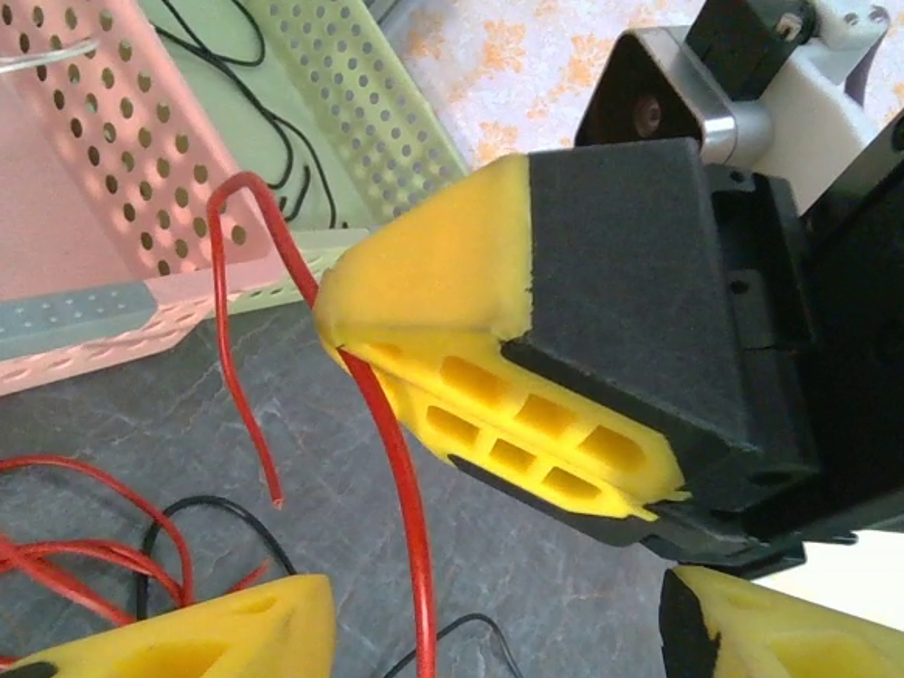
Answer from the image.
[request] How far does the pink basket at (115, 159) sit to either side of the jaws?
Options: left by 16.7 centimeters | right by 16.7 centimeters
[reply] left by 16.7 centimeters
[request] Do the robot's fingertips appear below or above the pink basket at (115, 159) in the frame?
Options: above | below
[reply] below
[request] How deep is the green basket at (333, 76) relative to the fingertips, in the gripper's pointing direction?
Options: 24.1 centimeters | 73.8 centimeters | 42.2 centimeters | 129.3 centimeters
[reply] 42.2 centimeters
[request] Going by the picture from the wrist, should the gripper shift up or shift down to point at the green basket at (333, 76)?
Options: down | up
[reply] up
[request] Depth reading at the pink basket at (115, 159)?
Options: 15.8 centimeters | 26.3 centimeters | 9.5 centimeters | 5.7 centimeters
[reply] 26.3 centimeters
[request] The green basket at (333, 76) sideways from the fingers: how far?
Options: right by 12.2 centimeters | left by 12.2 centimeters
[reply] left by 12.2 centimeters
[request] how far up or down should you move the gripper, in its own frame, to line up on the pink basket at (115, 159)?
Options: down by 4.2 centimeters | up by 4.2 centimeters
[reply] up by 4.2 centimeters
